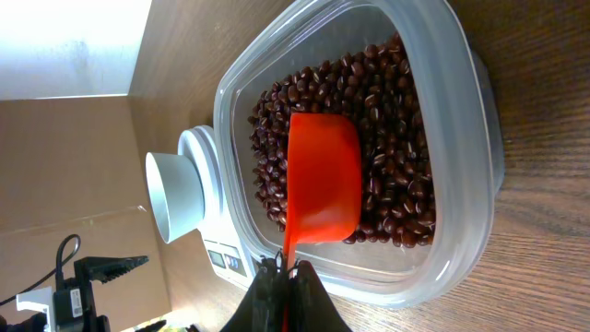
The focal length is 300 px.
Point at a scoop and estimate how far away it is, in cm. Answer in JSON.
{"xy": [324, 148], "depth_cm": 12.8}
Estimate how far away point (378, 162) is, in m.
0.135
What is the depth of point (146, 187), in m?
1.116
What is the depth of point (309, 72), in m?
0.157
